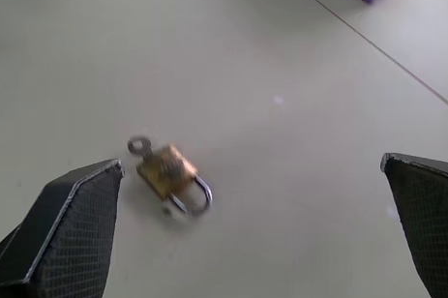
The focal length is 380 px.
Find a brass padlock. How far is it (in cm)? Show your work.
Position in the image: (165, 169)
Endpoints: (152, 190), (185, 157)
Size in the image = √((185 - 152)² + (190 - 157)²) = 47 px
Actual size ≈ 2.4 cm
Depth = focal length · actual size / size in the image = 380 · 2.4 / 47 = 19.4 cm
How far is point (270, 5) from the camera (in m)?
0.29
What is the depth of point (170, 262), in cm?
16.6
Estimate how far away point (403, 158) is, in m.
0.10
